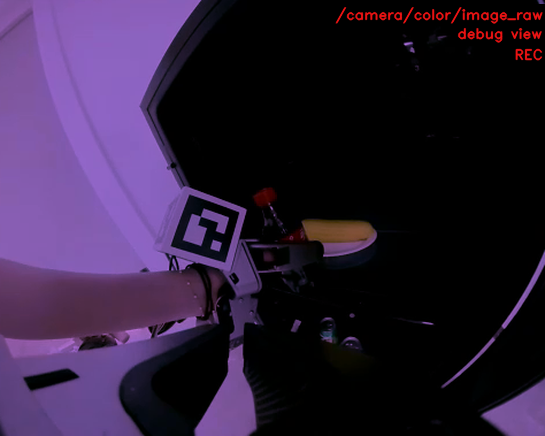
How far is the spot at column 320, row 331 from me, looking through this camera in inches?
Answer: 19.5 in
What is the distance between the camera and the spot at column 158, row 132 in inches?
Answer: 8.2 in
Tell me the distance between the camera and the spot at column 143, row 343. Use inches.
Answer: 2.0 in
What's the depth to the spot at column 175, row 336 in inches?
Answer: 2.6 in
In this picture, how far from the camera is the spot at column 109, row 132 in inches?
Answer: 16.8 in
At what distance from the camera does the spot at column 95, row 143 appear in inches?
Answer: 16.0 in
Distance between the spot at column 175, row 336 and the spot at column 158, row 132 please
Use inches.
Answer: 10.2 in
